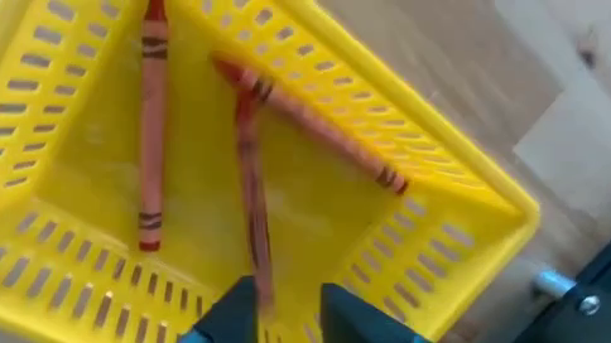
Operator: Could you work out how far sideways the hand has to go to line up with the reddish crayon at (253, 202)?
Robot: 1.4 cm left
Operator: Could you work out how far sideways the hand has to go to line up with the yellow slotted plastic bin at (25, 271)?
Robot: 8.3 cm left
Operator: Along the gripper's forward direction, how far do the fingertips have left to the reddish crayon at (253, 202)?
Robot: 6.1 cm
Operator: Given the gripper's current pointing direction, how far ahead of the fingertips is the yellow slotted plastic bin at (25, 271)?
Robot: 1.6 cm
